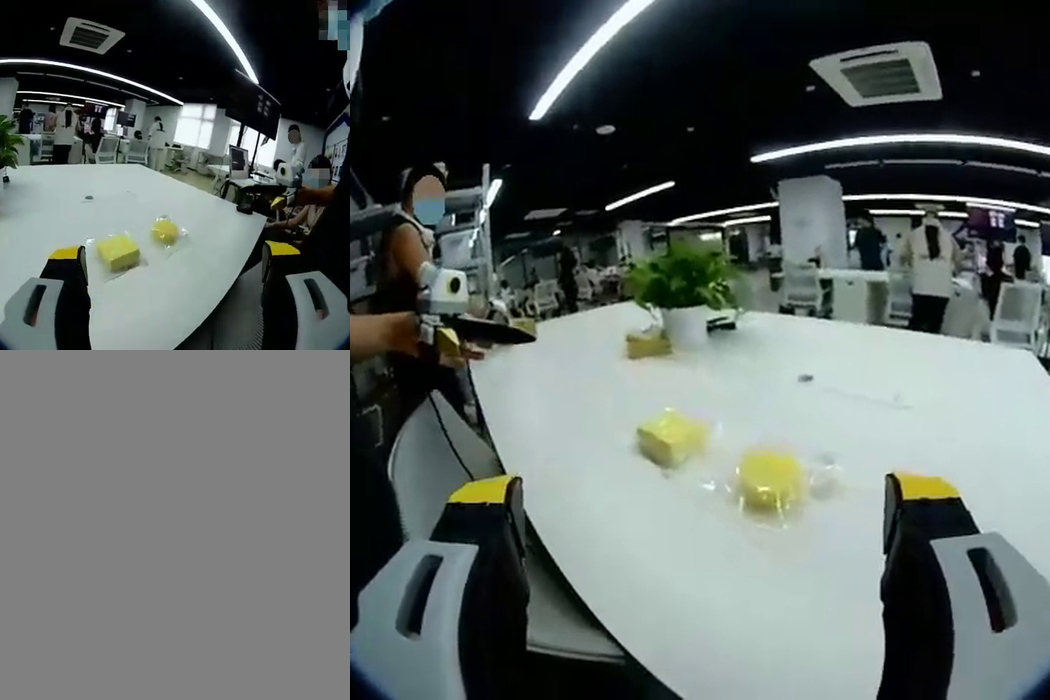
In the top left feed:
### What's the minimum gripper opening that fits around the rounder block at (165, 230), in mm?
About 78 millimetres

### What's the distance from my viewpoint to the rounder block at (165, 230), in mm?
About 433 millimetres

